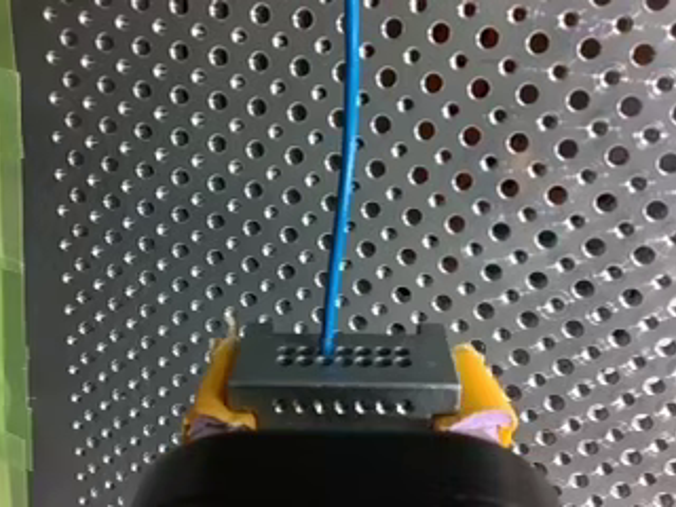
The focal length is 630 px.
Measured from the camera, the closer of the surface at 182,258 and the surface at 406,455 is the surface at 406,455.
The z-distance from the camera to the surface at 444,260 is 0.305 meters.
The picture puts the surface at 482,134 at a depth of 0.279 meters.
Along the camera's viewing axis, the surface at 641,252 is 0.278 meters out.
Looking at the surface at 628,243 and the surface at 36,387, the one further back is the surface at 36,387.
Measured point to point, the surface at 444,260 and the surface at 182,258 are 0.139 meters apart.
